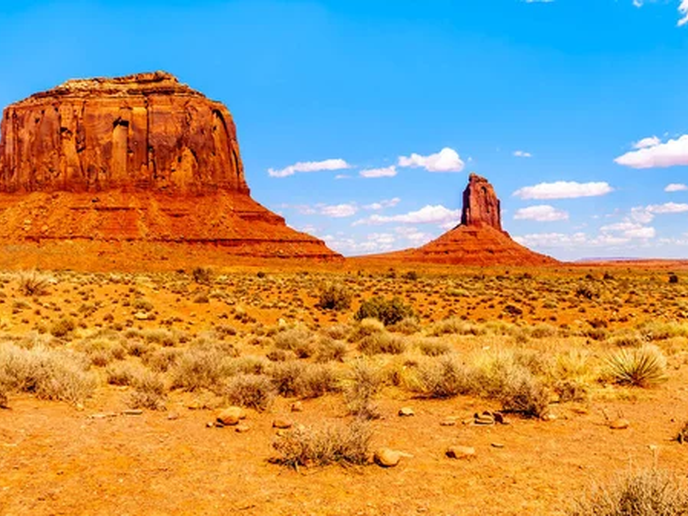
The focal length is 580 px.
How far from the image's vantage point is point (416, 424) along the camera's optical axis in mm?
7682

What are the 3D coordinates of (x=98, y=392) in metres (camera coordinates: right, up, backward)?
(-4.11, -2.27, -9.47)

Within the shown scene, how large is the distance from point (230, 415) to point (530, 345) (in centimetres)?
1006

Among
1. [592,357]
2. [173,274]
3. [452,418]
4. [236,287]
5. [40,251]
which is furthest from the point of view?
[40,251]

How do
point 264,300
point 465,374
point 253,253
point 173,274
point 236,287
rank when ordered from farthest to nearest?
point 253,253
point 173,274
point 236,287
point 264,300
point 465,374

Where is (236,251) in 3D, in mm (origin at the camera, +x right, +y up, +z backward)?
(-14013, 786, -74903)

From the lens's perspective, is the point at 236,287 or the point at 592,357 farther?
the point at 236,287

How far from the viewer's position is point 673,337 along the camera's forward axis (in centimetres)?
1734

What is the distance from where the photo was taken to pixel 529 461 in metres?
6.12

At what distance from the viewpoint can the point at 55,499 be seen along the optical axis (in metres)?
4.92

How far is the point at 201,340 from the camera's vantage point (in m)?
16.1

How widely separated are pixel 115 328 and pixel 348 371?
11776mm

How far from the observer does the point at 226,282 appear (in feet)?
134

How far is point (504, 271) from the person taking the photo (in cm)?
7858

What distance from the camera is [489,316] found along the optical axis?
87.0 ft

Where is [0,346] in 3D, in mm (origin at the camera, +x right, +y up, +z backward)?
(-6321, -1641, -10261)

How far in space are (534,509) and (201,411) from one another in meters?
5.09

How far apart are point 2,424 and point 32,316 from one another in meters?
15.9

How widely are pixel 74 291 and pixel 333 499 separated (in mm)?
26137

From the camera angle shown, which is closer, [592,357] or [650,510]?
[650,510]

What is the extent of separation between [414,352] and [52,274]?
1368 inches

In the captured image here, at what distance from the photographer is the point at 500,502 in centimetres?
505

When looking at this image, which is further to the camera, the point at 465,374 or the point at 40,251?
the point at 40,251
